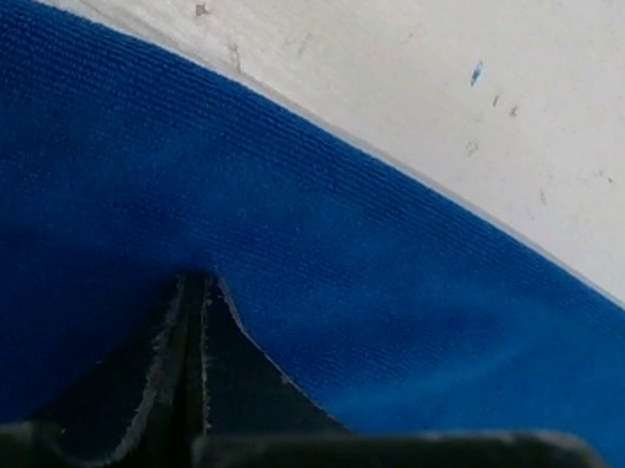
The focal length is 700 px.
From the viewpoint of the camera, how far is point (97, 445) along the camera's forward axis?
0.067 m

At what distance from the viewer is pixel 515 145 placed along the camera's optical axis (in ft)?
0.640

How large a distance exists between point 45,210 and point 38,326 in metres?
0.026

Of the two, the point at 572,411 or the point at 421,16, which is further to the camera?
the point at 572,411

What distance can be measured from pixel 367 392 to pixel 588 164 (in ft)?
0.309

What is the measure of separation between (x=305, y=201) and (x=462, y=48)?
2.21 inches

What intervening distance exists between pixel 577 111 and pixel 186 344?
0.484 feet

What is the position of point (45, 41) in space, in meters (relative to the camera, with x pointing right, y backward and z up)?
(-0.049, -0.121, 0.035)

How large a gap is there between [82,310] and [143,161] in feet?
0.117

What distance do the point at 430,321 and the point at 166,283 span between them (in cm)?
7.8

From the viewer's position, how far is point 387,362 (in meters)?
0.194

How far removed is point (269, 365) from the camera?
97 mm

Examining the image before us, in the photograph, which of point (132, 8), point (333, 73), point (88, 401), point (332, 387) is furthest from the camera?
point (332, 387)

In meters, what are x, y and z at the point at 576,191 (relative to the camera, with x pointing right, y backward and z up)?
(0.078, -0.214, 0.013)

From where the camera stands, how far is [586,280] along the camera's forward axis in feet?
0.756

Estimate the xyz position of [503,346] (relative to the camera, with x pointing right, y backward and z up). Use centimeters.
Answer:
(5.6, -21.6, -3.3)

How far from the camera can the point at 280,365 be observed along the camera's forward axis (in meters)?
0.178

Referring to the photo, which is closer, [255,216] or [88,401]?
[88,401]

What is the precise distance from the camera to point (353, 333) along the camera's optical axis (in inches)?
7.30

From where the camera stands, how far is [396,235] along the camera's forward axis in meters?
0.181

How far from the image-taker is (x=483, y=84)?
0.182m

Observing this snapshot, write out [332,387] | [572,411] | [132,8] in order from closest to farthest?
[132,8], [332,387], [572,411]

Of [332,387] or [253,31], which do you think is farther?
[332,387]
